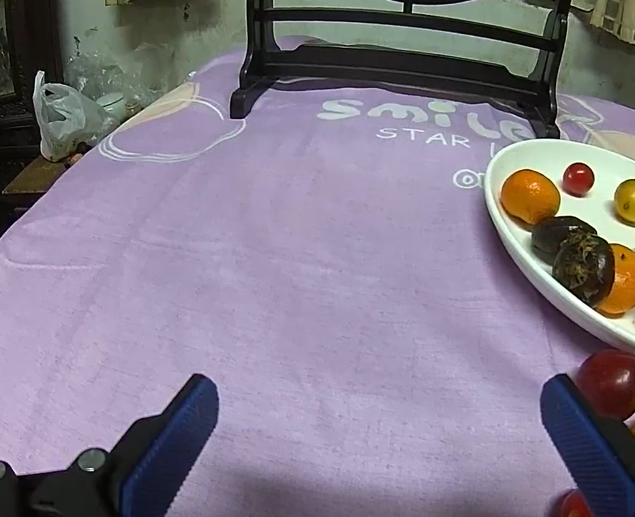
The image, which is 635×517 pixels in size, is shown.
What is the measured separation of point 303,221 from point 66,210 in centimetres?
19.4

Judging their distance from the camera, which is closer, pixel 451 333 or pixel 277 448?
pixel 277 448

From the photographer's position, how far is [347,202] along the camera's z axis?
28.6 cm

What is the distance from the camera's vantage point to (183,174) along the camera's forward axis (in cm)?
31.1

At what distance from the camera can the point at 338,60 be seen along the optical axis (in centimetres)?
42.9

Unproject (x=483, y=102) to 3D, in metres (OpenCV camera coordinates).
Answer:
(0.192, -0.187, 0.423)

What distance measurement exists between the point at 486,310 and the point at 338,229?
109mm

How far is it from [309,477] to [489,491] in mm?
78

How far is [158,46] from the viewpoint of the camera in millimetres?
1069

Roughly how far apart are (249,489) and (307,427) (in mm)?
39

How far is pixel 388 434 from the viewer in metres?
0.164

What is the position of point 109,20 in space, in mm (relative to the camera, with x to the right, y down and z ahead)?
(-717, -767, 1025)

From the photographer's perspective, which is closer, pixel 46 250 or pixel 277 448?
pixel 277 448

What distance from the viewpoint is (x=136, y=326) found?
20.6cm

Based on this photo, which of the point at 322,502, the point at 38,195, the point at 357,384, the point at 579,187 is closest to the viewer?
the point at 322,502

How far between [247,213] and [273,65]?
0.260m

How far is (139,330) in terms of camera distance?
20.4cm

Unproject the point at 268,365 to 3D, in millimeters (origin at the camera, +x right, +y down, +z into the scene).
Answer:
(-25, 52, 191)

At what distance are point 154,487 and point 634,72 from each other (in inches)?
50.00

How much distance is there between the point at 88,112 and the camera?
0.904 meters

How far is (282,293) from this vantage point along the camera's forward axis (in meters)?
0.224

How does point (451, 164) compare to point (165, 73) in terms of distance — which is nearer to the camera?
point (451, 164)

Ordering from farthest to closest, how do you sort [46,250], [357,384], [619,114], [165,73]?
[165,73] > [619,114] > [46,250] > [357,384]
